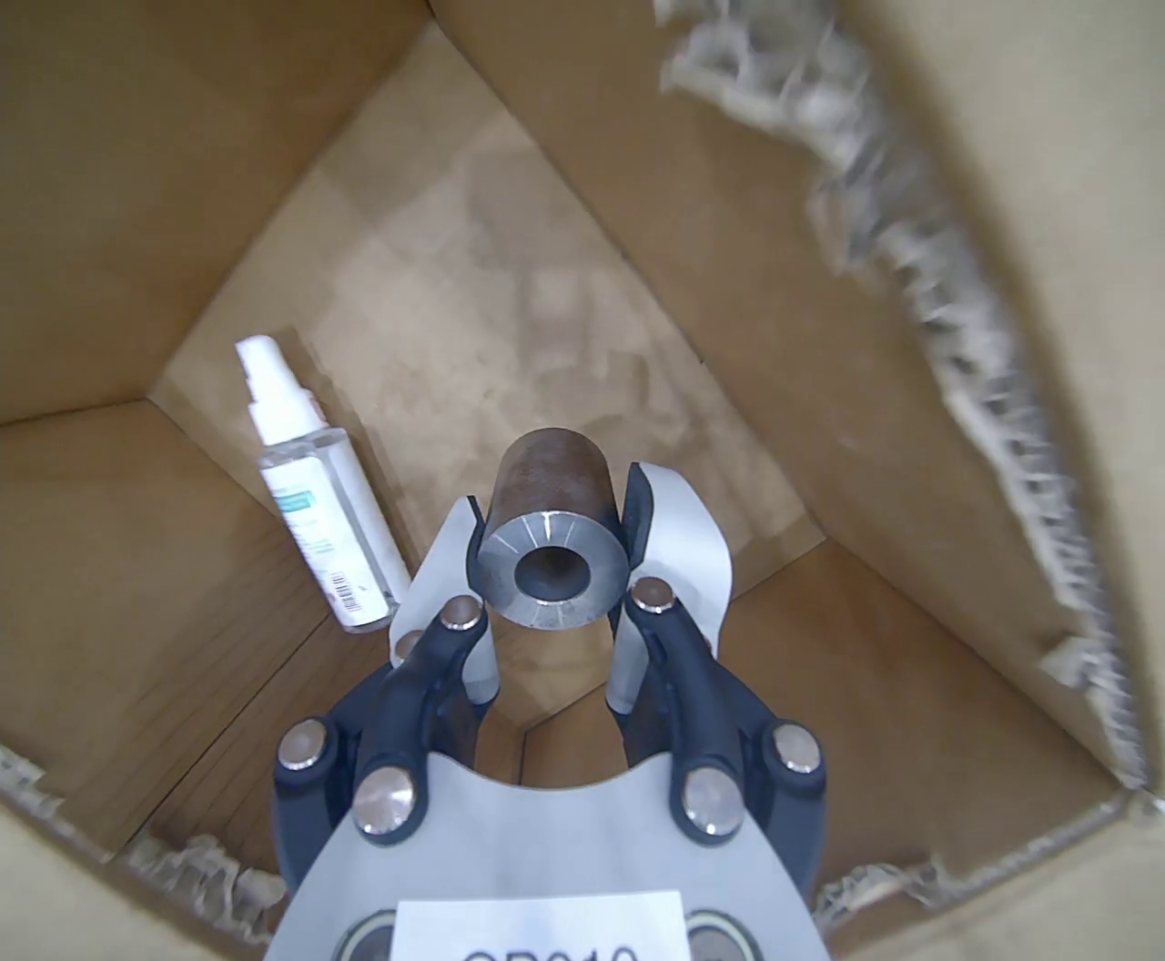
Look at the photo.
Distance (the small metal cylinder seen at (552,559), the spray bottle seen at (309,465)): 134 millimeters.
the spray bottle end-to-end length: 141 millimeters.
measured depth of the spray bottle: 187 millimeters.
sensor-to-small metal cylinder seen at (552,559) distance: 109 millimeters.
